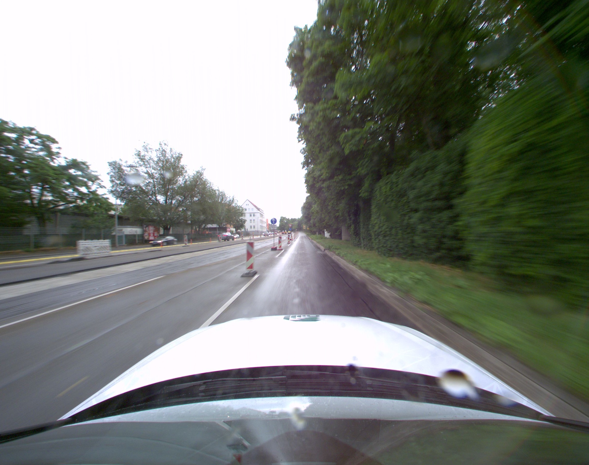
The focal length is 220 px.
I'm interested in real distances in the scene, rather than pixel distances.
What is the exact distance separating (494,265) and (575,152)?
2.29 m

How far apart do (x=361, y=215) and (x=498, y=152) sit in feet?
41.6

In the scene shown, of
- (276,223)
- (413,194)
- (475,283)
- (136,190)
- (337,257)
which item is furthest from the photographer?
(136,190)

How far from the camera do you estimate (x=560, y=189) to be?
3797 millimetres

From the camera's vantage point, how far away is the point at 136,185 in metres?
42.3

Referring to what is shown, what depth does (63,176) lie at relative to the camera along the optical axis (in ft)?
75.6

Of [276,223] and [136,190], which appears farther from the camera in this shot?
[136,190]

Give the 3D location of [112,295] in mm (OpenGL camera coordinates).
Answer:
(-4857, -1639, -5738)

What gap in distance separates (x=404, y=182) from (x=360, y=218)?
35.4 feet

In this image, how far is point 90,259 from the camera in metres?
13.2

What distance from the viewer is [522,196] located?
4.14 m

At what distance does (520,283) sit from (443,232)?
364 centimetres

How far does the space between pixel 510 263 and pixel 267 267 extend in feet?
26.6

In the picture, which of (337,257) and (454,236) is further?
(337,257)

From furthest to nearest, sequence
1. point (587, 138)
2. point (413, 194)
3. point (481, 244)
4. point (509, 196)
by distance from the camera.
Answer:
point (413, 194)
point (481, 244)
point (509, 196)
point (587, 138)

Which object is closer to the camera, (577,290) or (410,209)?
(577,290)

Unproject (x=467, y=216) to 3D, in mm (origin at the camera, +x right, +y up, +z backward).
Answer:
(4106, 359, -5348)

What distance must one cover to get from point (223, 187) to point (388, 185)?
7020cm

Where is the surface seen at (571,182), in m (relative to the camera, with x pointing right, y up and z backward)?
(4.55, 0.80, -3.67)

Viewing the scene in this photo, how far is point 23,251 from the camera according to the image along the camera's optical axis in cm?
2103

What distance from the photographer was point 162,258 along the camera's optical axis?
1388 cm

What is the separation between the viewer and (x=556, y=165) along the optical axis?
12.4ft

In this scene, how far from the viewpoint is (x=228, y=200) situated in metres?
71.9
